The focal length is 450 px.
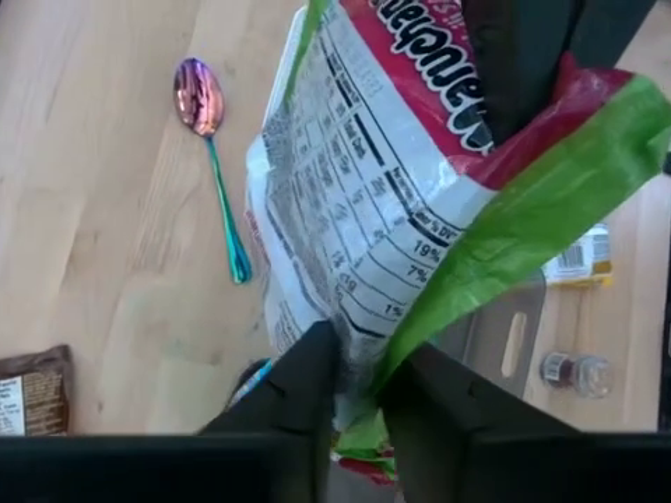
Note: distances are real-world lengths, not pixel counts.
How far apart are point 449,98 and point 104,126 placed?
38.5 centimetres

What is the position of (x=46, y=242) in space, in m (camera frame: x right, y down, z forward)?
(-0.236, -0.008, 0.354)

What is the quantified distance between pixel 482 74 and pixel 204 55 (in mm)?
403

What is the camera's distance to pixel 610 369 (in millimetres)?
486

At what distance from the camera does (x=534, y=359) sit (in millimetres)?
467

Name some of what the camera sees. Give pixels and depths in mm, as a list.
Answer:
- spoon (199, 101): 386 mm
- ramen packet (418, 210): 72 mm

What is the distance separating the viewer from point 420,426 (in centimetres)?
7.4

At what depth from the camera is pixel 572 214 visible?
6.8 centimetres

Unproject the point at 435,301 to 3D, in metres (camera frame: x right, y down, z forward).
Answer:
(0.017, 0.009, 0.080)

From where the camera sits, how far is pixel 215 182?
1.310 feet

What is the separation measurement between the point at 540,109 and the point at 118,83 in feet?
1.34

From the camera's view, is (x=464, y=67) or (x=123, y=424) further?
(x=123, y=424)

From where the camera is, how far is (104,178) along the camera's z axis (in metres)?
0.37

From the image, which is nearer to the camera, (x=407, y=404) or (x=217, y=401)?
(x=407, y=404)

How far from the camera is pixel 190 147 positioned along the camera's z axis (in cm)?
39.8

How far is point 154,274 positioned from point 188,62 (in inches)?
7.27

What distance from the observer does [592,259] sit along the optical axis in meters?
0.46

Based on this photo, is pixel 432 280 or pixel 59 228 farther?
pixel 59 228
